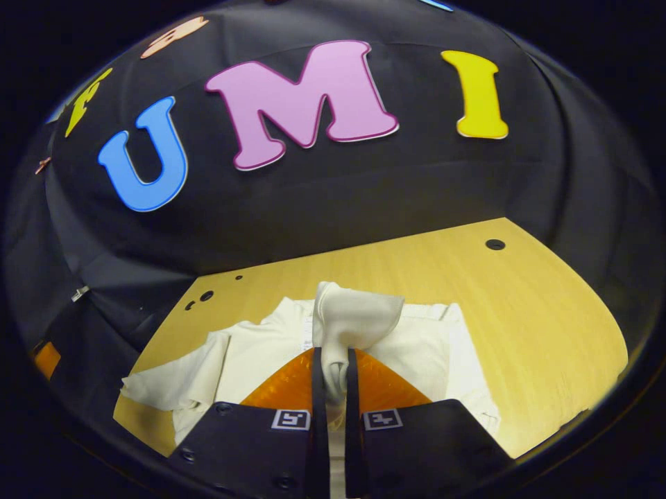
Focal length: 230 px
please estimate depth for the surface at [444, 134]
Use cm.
Approximately 41.1 cm.
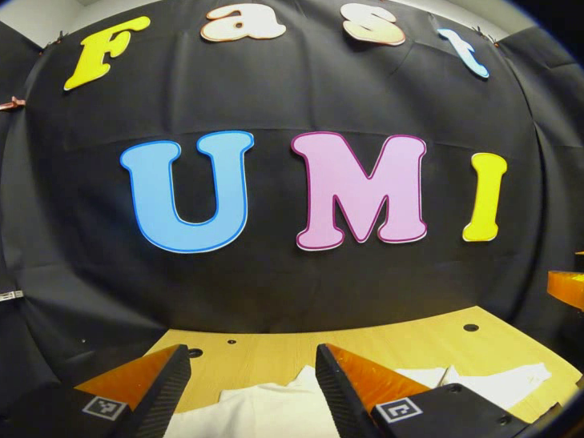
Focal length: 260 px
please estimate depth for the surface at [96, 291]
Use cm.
Approximately 60.4 cm.
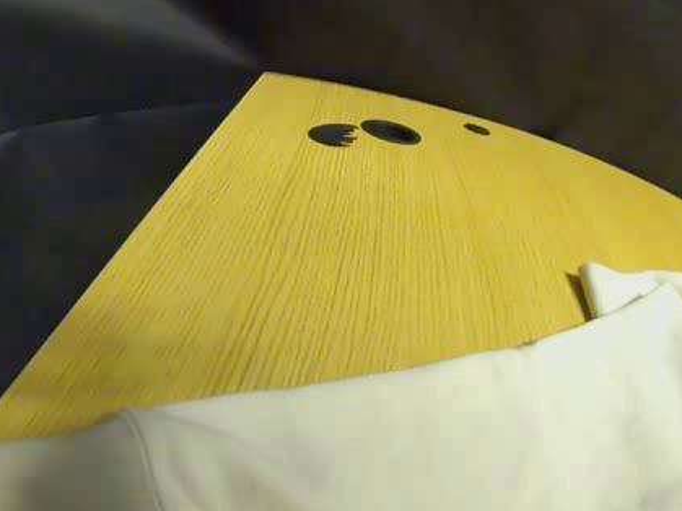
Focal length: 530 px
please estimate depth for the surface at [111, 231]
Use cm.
Approximately 54.6 cm.
